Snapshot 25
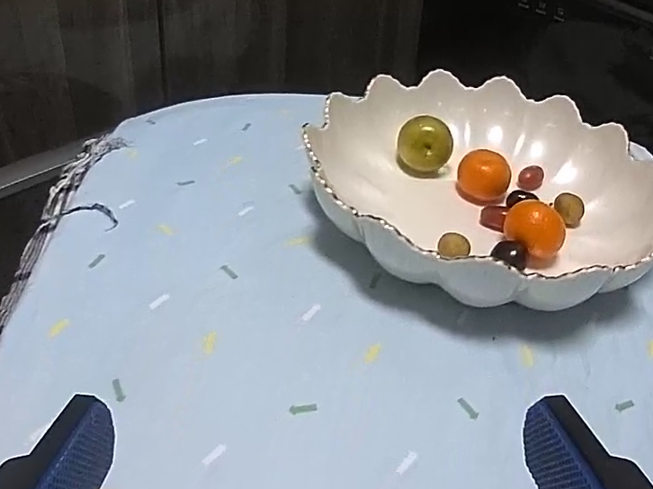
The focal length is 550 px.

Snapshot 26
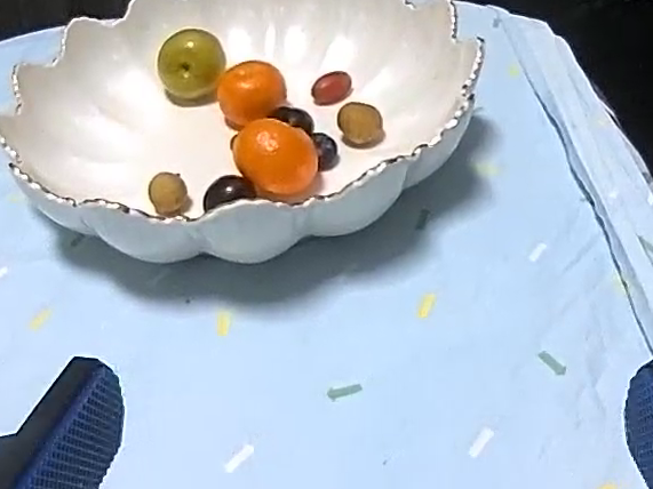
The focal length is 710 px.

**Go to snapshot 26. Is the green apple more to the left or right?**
Left.

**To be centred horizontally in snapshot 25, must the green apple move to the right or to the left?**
Left.

